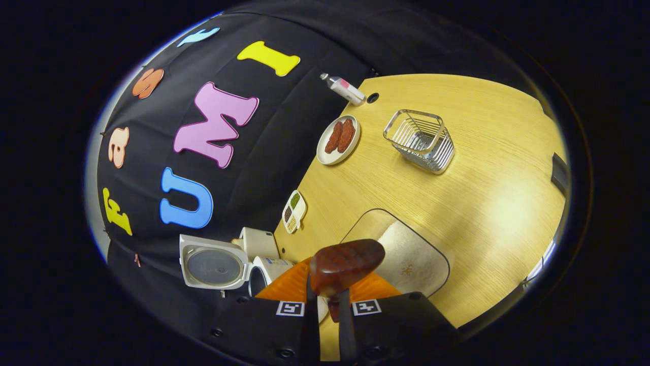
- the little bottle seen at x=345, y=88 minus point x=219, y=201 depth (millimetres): -182
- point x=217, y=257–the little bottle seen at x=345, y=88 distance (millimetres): 745
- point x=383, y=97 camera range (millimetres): 462
